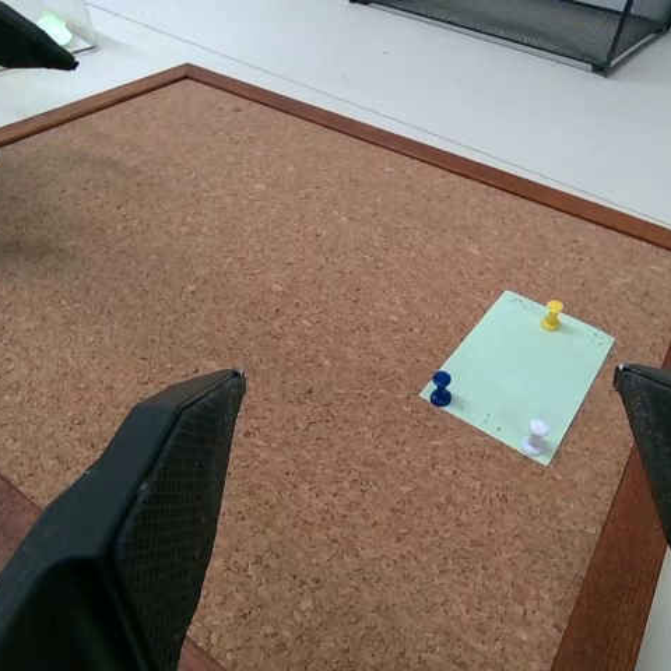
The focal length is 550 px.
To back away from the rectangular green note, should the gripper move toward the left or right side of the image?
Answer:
left
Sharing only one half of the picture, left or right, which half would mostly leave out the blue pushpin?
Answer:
left
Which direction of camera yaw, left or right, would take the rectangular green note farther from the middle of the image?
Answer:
left
